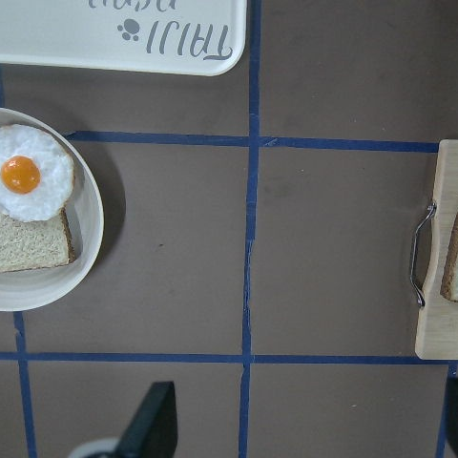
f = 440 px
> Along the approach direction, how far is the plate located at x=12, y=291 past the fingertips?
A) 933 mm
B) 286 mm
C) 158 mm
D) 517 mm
B
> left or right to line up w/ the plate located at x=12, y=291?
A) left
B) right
A
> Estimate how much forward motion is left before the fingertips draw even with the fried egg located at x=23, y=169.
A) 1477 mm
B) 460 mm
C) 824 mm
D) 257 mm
D
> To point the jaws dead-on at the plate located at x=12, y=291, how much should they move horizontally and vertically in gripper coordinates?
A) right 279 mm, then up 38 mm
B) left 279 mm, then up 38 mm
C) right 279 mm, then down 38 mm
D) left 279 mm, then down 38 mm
D
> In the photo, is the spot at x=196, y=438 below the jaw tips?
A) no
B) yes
B
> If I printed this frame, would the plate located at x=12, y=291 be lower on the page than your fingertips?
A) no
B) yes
A
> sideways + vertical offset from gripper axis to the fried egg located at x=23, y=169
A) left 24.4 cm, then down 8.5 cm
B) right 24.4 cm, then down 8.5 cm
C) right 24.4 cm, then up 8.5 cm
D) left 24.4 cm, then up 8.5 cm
D
